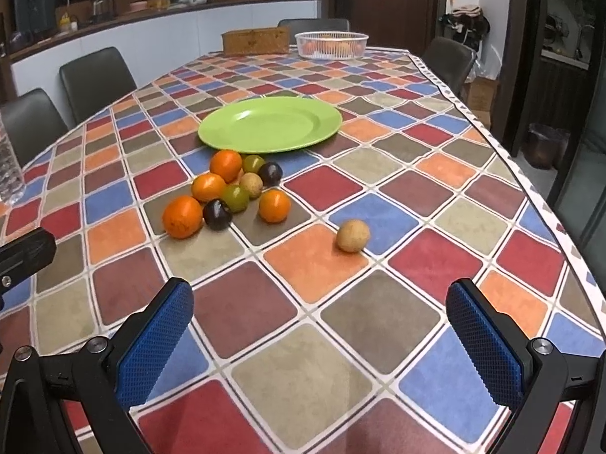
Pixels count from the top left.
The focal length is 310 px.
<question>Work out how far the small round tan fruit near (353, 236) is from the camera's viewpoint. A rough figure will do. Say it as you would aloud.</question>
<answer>Two hundred fifty millimetres.</answer>
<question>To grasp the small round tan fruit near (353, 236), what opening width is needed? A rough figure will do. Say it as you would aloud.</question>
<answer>Twenty-eight millimetres.</answer>
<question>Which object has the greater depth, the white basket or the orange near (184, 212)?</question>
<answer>The white basket.</answer>
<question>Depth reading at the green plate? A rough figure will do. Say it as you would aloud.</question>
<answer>Four hundred seventy-eight millimetres.</answer>
